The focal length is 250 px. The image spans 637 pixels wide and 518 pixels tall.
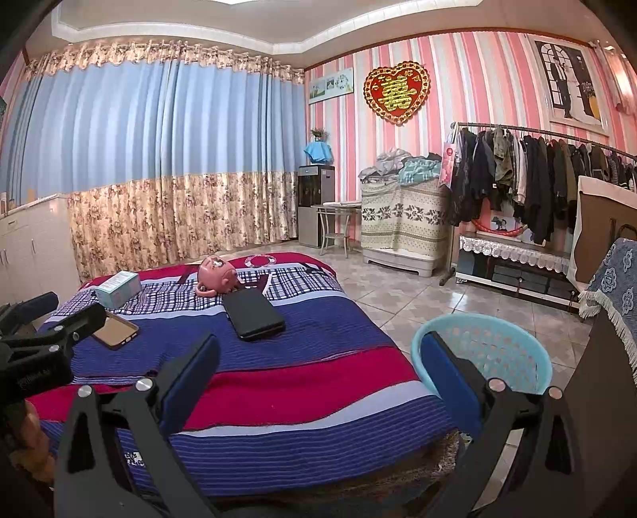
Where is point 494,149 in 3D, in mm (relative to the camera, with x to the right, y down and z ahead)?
(1201, -770, 1231)

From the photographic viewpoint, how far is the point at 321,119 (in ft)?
9.60

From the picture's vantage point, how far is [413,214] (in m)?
1.93

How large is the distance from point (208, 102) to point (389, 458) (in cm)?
303.7

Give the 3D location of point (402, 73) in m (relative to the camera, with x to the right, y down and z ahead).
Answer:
(0.911, -2.062, 1.999)

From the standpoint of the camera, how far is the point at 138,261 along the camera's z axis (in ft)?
6.51

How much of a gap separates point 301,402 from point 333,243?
110.88 inches

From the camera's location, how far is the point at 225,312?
428 mm

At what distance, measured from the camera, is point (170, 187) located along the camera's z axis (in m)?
2.08

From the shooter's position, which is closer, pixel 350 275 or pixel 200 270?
pixel 200 270

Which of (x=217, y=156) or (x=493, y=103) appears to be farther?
(x=217, y=156)

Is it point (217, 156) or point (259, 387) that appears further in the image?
point (217, 156)

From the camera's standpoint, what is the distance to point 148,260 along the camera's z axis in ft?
6.77

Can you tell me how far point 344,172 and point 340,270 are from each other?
137.5 centimetres

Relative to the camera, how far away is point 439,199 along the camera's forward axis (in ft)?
5.84

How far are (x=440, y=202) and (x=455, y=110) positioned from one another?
104.1 centimetres

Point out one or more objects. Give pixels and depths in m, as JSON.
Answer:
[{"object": "basket", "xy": [490, 355], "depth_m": 0.375}]

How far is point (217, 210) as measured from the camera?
2.56 meters
